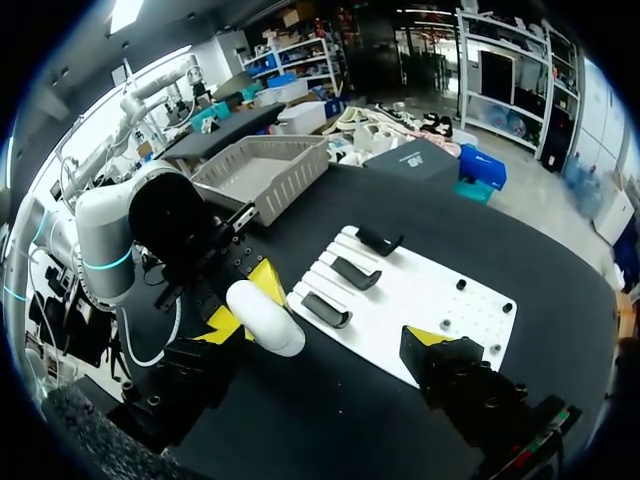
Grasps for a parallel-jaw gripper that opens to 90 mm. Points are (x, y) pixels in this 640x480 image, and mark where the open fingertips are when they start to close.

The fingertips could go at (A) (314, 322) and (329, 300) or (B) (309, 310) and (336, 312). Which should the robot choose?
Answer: A

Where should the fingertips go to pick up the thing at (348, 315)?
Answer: [[318, 329], [338, 301]]

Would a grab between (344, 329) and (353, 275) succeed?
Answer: No

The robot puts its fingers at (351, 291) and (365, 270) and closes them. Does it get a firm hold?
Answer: Yes

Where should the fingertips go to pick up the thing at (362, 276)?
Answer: [[346, 291], [363, 267]]

